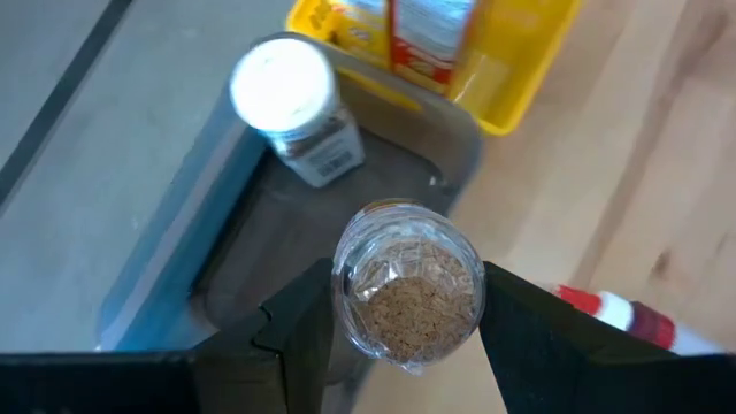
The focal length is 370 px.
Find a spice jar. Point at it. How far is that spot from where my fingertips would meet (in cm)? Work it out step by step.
Where the fingertips would meet: at (405, 275), depth ≈ 11.0 cm
Spice jar: at (284, 97), depth ≈ 16.3 cm
Forward = object depth - fingertip depth = 16.3 - 11.0 = 5.3 cm
Right of the fingertips ≈ -4.8 cm
Down from the fingertips ≈ -6.9 cm
Straight-line distance = sqrt(forward^2 + right^2 + down^2) = sqrt(5.3^2 + (-4.8)^2 + (-6.9)^2) = 9.9 cm
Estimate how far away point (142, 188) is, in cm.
120.1
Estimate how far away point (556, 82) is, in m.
0.268
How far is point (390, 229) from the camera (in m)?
0.093
